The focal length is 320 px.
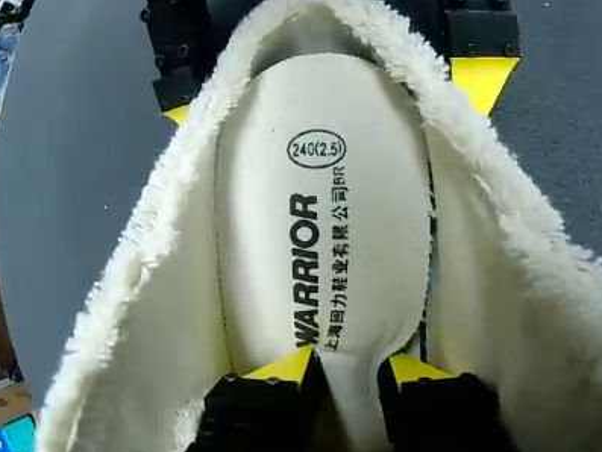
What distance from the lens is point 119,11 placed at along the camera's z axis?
6.59 inches

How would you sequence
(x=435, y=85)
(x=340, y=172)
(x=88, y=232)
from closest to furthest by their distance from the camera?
(x=435, y=85) → (x=340, y=172) → (x=88, y=232)

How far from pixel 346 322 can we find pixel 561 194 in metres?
0.091

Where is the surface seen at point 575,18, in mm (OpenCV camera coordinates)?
(117, -97, 80)

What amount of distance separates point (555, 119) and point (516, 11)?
0.052m

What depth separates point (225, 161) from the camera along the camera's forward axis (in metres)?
0.104

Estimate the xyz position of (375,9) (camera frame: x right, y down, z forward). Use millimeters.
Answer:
(17, -56, 67)

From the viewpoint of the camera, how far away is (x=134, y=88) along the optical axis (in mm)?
152

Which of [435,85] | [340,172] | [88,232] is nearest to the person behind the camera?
[435,85]

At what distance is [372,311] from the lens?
9.7cm

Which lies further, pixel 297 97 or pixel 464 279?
pixel 297 97

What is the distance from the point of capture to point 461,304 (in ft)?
0.241

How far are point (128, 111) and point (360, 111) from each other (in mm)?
134

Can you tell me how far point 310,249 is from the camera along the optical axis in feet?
0.328

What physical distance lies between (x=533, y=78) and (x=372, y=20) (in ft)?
0.245

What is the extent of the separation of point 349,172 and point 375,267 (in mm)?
30

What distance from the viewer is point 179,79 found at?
9.9 cm

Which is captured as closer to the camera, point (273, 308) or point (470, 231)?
point (470, 231)

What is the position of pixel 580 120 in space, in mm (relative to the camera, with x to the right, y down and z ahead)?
(106, -43, 84)

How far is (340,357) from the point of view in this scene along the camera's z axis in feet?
0.329

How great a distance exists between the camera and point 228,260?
0.105m

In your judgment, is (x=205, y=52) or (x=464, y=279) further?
(x=205, y=52)

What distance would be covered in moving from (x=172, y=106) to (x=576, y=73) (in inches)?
6.29
